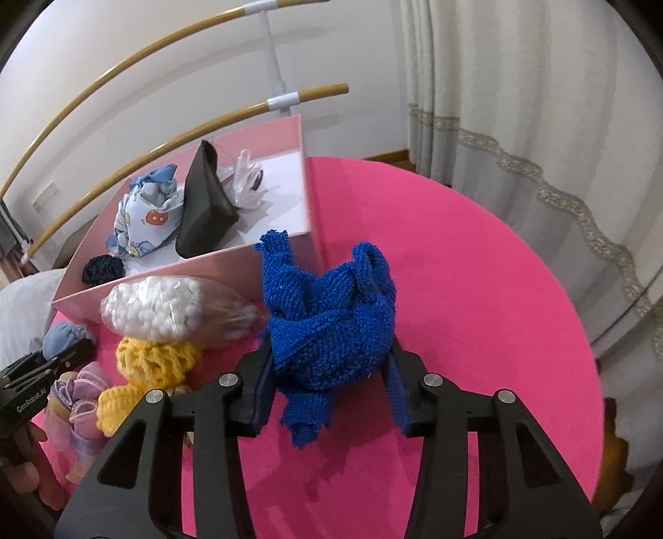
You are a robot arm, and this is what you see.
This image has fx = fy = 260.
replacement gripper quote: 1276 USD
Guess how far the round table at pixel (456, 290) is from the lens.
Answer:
Roughly 0.14 m.
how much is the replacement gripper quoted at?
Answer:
1276 USD
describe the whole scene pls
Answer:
A round table with a bright pink top holds an open pink box with several small bundles and pouches in it. Around the box are a clear bag of white pieces, some yellow knitted fabric and a knotted blue cloth between the gripper jaws. Pale curtains hang on the right, and curved wooden rails run along the upper left.
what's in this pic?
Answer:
A gripper's black jaws are around a knotted blue knitted cloth above a pink round table, with a pink box and other small soft items nearby.
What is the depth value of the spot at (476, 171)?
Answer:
It's 0.98 m away.
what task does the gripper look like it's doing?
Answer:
It seems to be picking up or placing a knotted blue cloth.
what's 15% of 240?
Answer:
15% of 240 is 36.
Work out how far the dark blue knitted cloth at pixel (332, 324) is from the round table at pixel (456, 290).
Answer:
I'd say 0.10 m.
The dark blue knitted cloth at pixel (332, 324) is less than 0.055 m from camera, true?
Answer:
No
